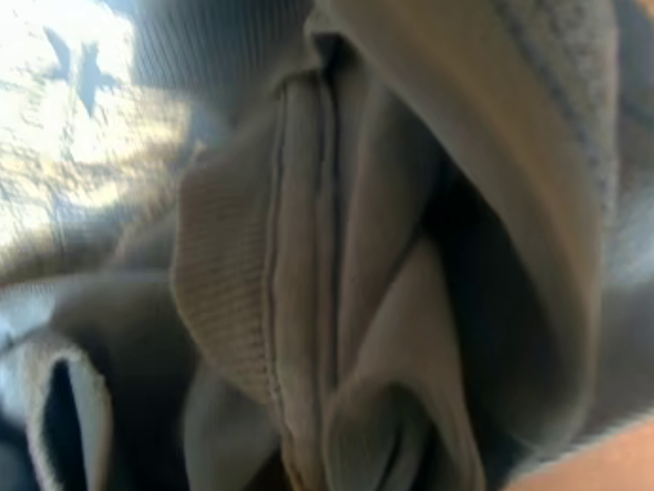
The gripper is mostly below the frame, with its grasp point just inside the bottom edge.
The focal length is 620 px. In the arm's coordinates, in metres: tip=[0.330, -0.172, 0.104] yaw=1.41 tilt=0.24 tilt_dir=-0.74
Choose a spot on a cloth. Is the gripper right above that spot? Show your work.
Cloth: pixel (423, 290)
Spot straight below the gripper: (407, 152)
Gap right in the image ≈ 0.008 m
Gap up in the image ≈ 0.030 m (measured in the arm's xy plane; from this camera angle, the point appears below the landing spot)
Image right, in the arm's axes = (cos(yaw), sin(yaw)) = (cos(1.41), sin(1.41)) = (0.160, 0.987)
Image up, in the arm's axes = (-sin(yaw), cos(yaw)) = (-0.987, 0.160)
Move = gap right × image right + gap up × image up = 0.008 × (0.160, 0.987) + 0.030 × (-0.987, 0.160) = (-0.028, 0.013) m
Target = tip + move = (0.330, -0.172) + (-0.028, 0.013) = (0.302, -0.159) m
Distance to move = √((-0.028)² + 0.013²) = 0.031 m
Lined up (within 0.02 m)? 0.031 ≥ 0.02, so no
